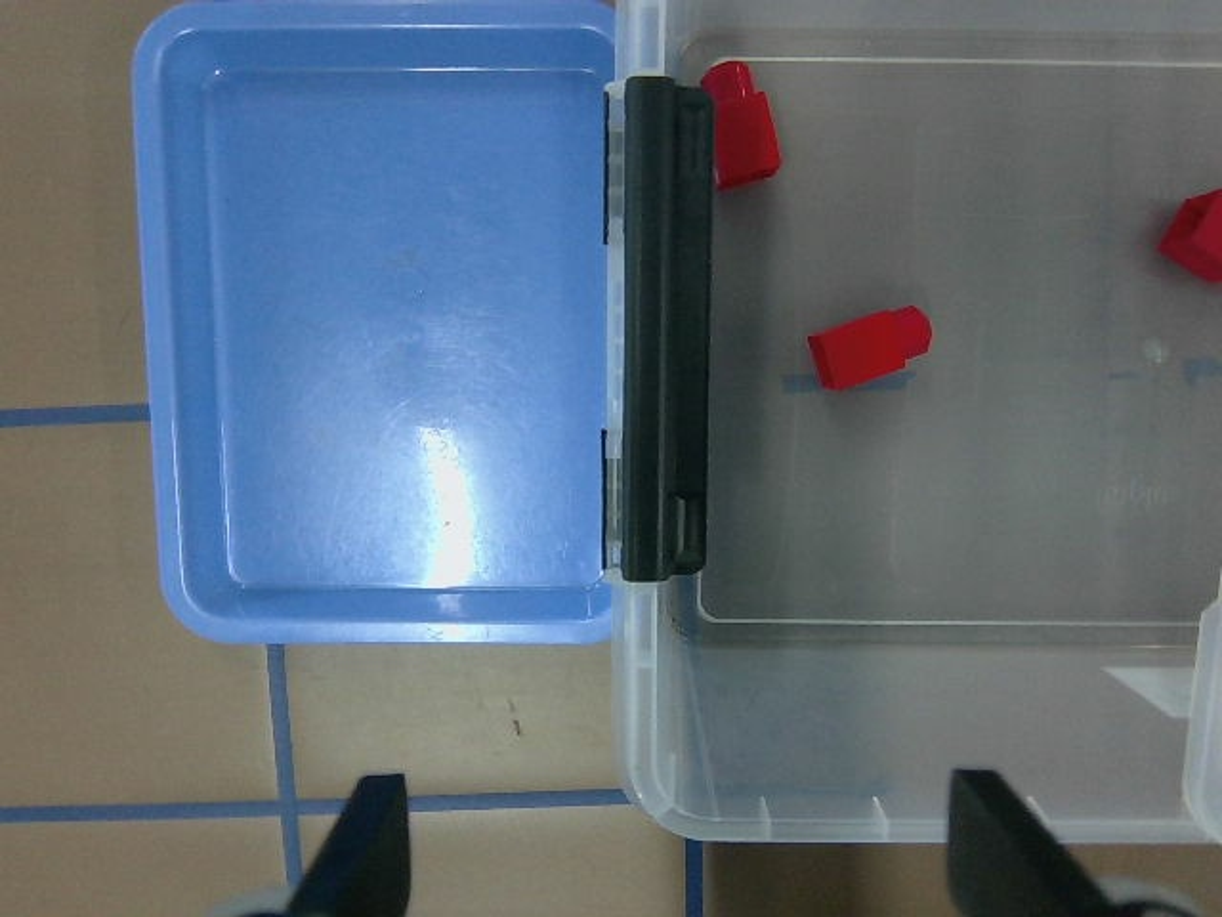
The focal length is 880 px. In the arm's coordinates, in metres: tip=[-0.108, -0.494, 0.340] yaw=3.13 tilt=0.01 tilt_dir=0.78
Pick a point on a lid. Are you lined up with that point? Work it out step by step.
Lid: pixel (371, 176)
Spot straight below the gripper: (654, 567)
Gap right in the picture: about -0.147 m
Gap up in the picture: about 0.174 m
Picture right, in the arm's axes = (cos(yaw), sin(yaw)) = (cos(3.13), sin(3.13)) = (-1.000, 0.012)
Picture up, in the arm's axes = (-sin(yaw), cos(yaw)) = (-0.012, -1.000)
Move = gap right * picture right + gap up * picture up = -0.147 * (-1.000, 0.012) + 0.174 * (-0.012, -1.000) = (0.145, -0.176) m
Goal = tip + move = (-0.108, -0.494) + (0.145, -0.176) = (0.037, -0.670) m
Distance to move = sqrt(0.145^2 + (-0.176)^2) = 0.228 m
Lined up (within 0.02 m)? 0.228 >= 0.02, so no
